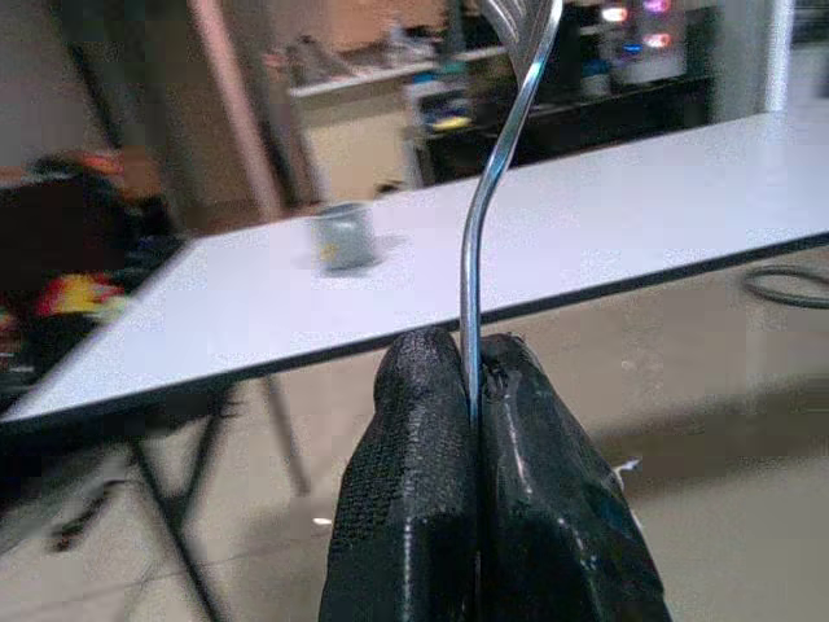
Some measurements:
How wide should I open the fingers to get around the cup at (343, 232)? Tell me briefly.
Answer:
0.07 m, roughly.
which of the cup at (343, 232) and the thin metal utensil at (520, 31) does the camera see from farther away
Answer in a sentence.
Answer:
My answer is the cup.
